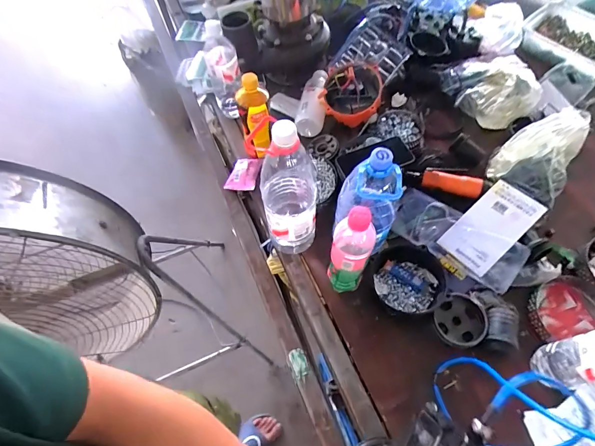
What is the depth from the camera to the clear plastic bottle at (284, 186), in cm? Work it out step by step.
Edges: (287, 119), (287, 253)
True span parallel to the image plane ~ 22.2 cm
Span in pixels = 253 - 119 = 134 px
Focal length ~ 350 px
Distance = focal length * true span / span in pixels = 350 * 22.2 / 134 = 58.0 cm
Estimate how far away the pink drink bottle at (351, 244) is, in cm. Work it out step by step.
Edges: (359, 205), (345, 291)
True span parallel to the image plane ~ 14.1 cm
Span in pixels = sqrt((359 - 345)**2 + (291 - 205)**2) = 87 px
Distance = focal length * true span / span in pixels = 350 * 14.1 / 87 = 56.7 cm
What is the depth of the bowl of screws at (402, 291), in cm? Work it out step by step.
Edges: (372, 279), (446, 279)
True span parallel to the image plane ~ 13.0 cm
Span in pixels = 446 - 372 = 74 px
Distance = focal length * true span / span in pixels = 350 * 13.0 / 74 = 61.5 cm
